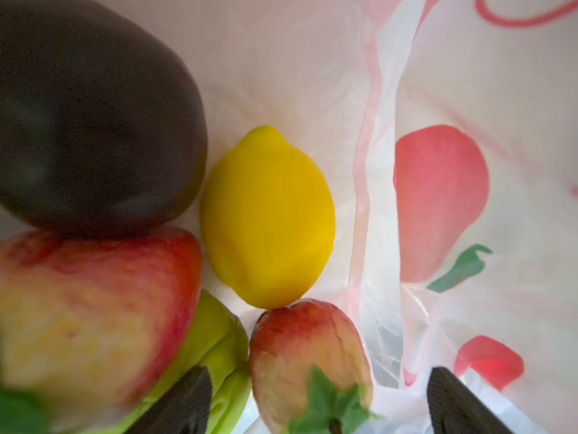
**If the camera's view of one object were obstructed by the other after lining them up, which would be doing the obstructing, the dark purple fruit at (76,114) or the yellow fruit at (263,166)?**
the dark purple fruit

**First claim: the yellow fruit at (263,166) is not nearer the camera than the dark purple fruit at (76,114). Second claim: the dark purple fruit at (76,114) is not nearer the camera than the yellow fruit at (263,166). Which is mistaken, the first claim or the second claim?**
the second claim

**Of right or left, which half of the picture contains the dark purple fruit at (76,114)?**
left

**If I drag the dark purple fruit at (76,114) straight toward the yellow fruit at (263,166), which way does it move in the image, right or left?**
right

